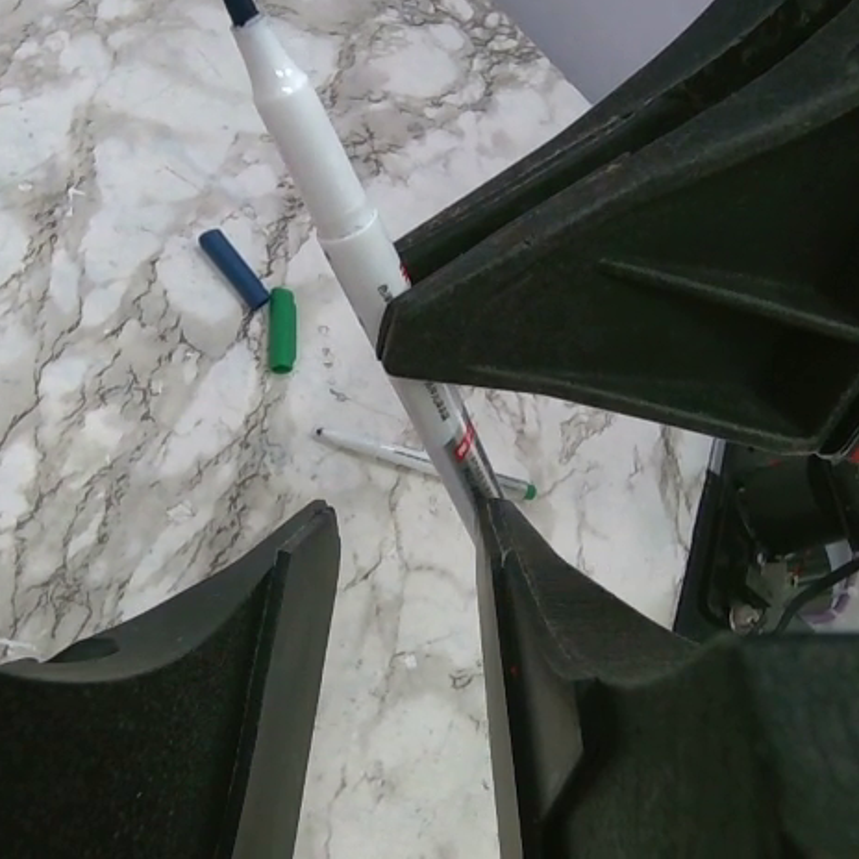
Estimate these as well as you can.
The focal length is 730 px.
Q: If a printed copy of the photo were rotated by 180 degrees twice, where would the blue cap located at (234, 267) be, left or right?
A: left
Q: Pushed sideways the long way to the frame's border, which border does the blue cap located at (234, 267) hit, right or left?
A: right
